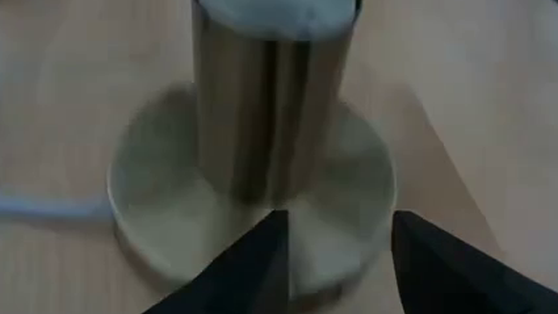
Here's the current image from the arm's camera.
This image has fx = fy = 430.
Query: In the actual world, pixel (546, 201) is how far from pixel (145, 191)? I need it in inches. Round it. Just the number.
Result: 6
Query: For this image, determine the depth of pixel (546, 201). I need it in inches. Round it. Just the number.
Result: 7
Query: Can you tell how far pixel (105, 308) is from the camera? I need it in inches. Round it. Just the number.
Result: 5
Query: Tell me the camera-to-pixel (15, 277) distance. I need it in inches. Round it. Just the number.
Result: 5
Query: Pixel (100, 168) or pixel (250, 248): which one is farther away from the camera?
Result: pixel (100, 168)
